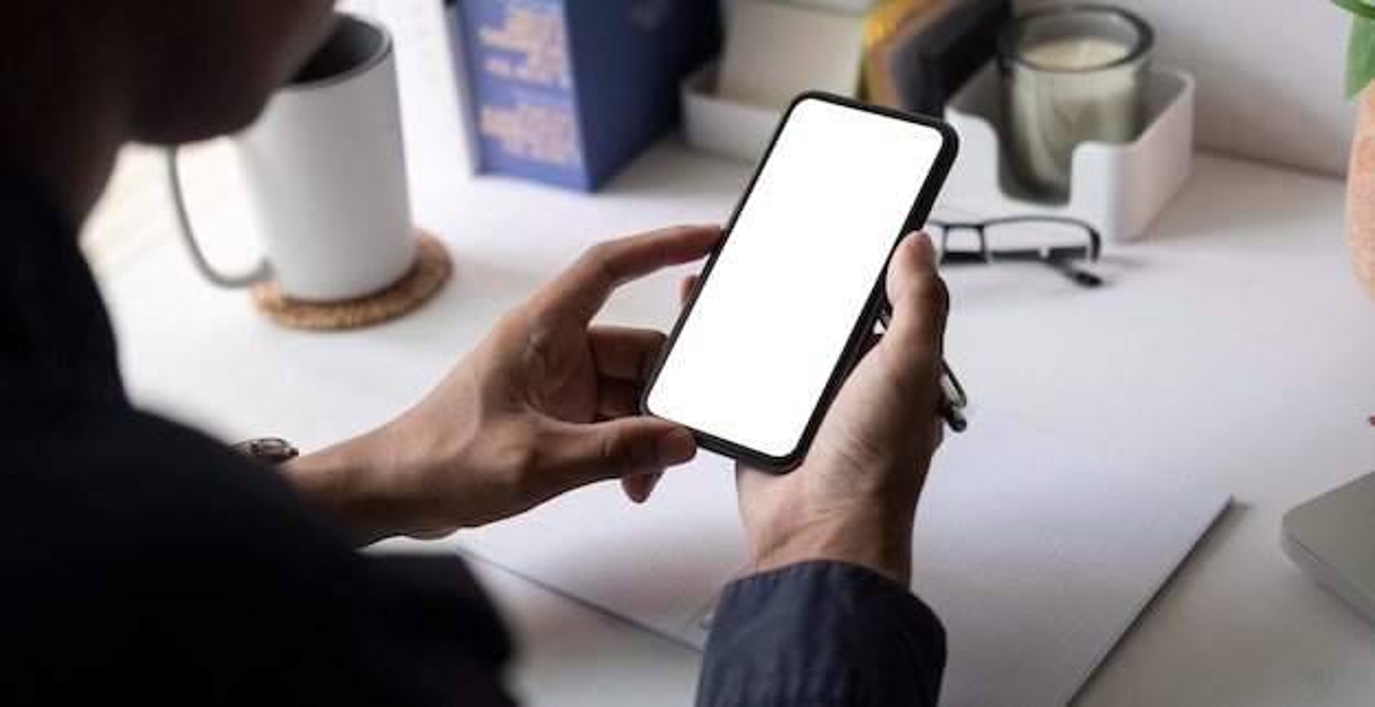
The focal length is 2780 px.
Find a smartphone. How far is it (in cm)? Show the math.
Location: (796, 277)
Edges: (708, 449), (888, 110)
Size in the image = sqrt((888 - 708)^2 + (449 - 110)^2) = 384 px
Physical size: about 15.5 cm
Depth = focal length * physical size / size in the image = 2780 * 15.5 / 384 = 112.2 cm
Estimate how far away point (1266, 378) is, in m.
1.193
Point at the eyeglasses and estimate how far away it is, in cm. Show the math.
Location: (1022, 242)
Edges: (928, 231), (1099, 249)
Size in the image = sqrt((1099 - 928)^2 + (249 - 231)^2) = 172 px
Physical size: about 8.0 cm
Depth = focal length * physical size / size in the image = 2780 * 8.0 / 172 = 129.3 cm
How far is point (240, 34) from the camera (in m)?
0.911
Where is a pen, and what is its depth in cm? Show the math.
Location: (947, 389)
Edges: (886, 308), (967, 424)
Size in the image = sqrt((967 - 886)^2 + (424 - 308)^2) = 141 px
Physical size: about 5.5 cm
Depth = focal length * physical size / size in the image = 2780 * 5.5 / 141 = 108.4 cm
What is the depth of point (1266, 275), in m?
1.253
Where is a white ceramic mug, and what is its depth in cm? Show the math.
Location: (326, 176)
Edges: (297, 297), (361, 18)
Size in the image = sqrt((361 - 297)^2 + (297 - 18)^2) = 286 px
Physical size: about 13.2 cm
Depth = focal length * physical size / size in the image = 2780 * 13.2 / 286 = 128.3 cm
